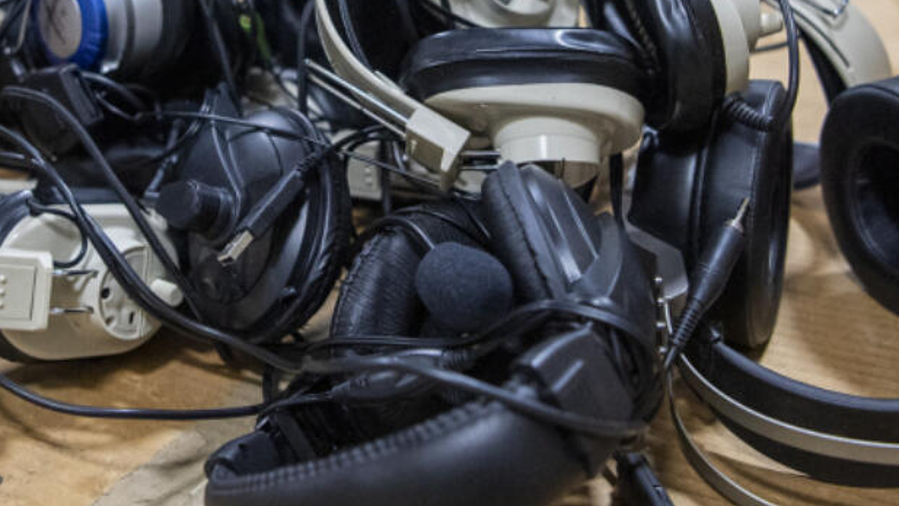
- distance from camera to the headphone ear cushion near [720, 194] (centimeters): 74.2
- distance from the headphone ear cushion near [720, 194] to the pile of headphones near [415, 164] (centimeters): 12.0
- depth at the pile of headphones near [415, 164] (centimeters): 74.5
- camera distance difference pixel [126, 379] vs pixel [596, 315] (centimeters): 15.7
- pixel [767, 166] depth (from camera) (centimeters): 74.3
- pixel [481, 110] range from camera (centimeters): 71.3
